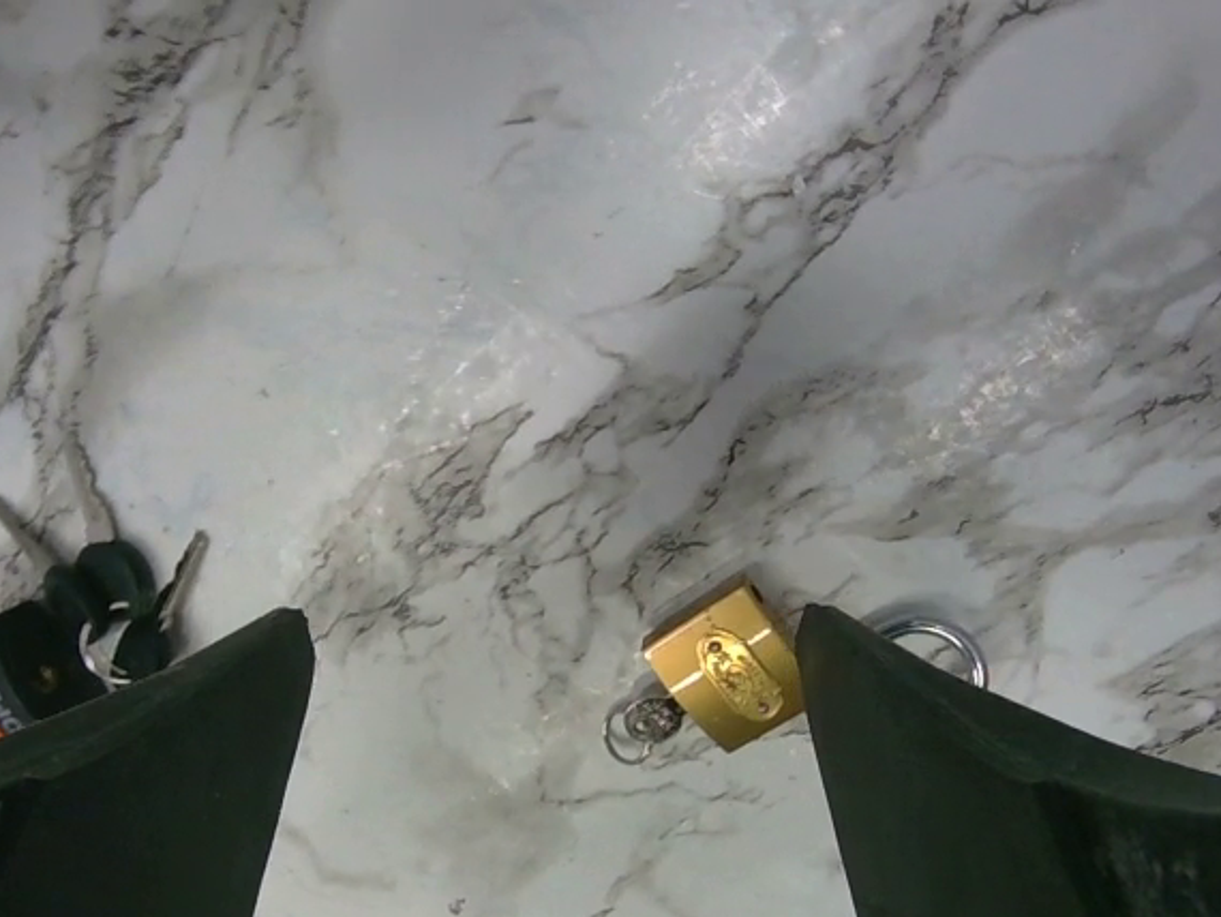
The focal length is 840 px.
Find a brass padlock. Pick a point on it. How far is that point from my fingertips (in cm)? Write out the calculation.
Where the fingertips would meet: at (553, 630), depth ≈ 14.9 cm
Brass padlock: at (722, 658), depth ≈ 20.1 cm
Ahead = object depth − fingertip depth = 20.1 − 14.9 = 5.2 cm
Right of the fingertips ≈ 3.8 cm
Down from the fingertips ≈ 1.4 cm
Distance = √(ahead² + right² + down²) = √(5.2² + 3.8² + 1.4²) = 6.6 cm
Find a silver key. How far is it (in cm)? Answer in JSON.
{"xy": [33, 547], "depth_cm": 24.4}
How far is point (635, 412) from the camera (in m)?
0.201
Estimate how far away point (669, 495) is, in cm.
20.5
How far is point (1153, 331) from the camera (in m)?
0.175
